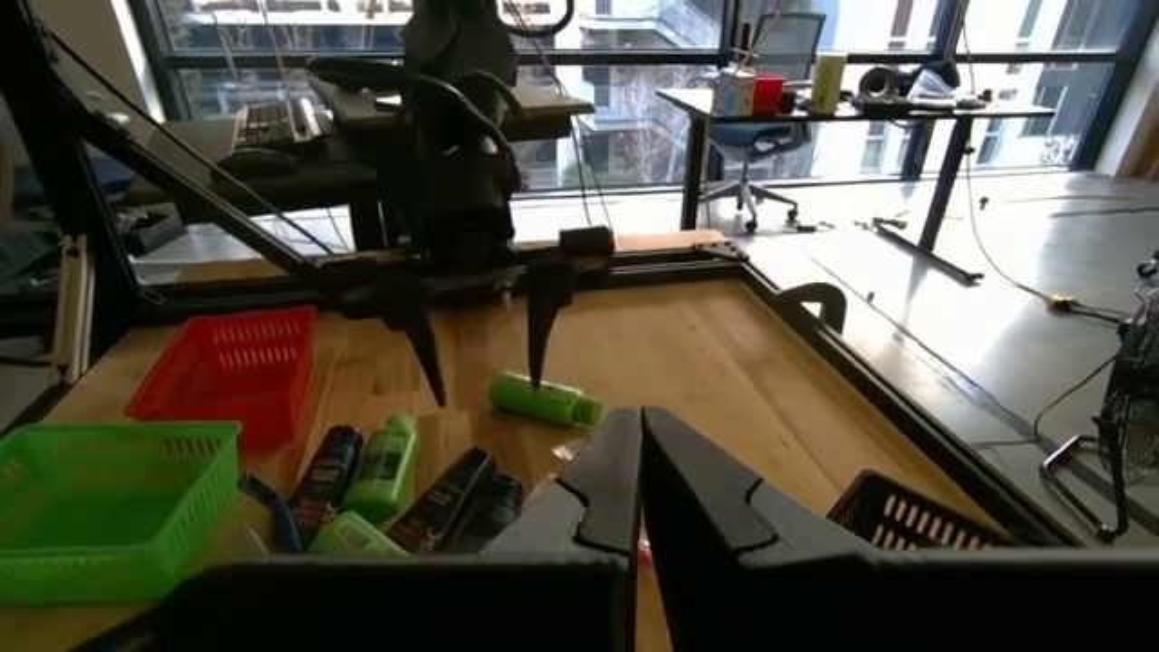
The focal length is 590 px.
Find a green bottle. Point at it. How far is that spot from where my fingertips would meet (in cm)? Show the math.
Where the fingertips would meet: at (649, 425), depth ≈ 10.9 cm
Green bottle: at (381, 489), depth ≈ 40.3 cm
Forward = object depth − fingertip depth = 40.3 − 10.9 = 29.4 cm
Right of the fingertips ≈ -15.6 cm
Down from the fingertips ≈ 9.5 cm
Total distance = √(forward² + right² + down²) = √(29.4² + (-15.6)² + 9.5²) = 34.6 cm
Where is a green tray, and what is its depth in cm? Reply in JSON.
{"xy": [114, 489], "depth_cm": 41.8}
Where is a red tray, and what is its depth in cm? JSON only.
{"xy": [236, 364], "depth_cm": 55.8}
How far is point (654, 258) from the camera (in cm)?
80.2
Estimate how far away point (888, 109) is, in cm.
240.6
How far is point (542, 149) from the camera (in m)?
3.56
